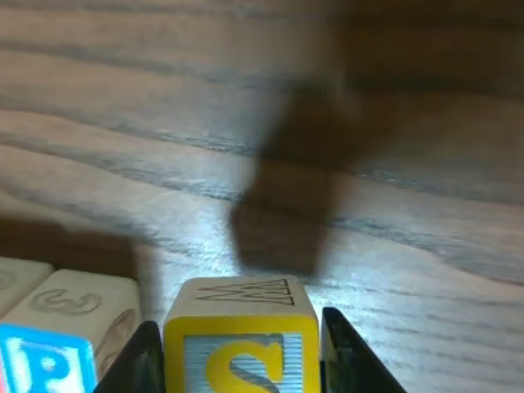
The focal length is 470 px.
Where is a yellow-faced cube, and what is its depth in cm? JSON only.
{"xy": [240, 322], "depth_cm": 8.6}
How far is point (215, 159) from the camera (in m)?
0.128
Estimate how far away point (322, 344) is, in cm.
9.0
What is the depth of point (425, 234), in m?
0.119
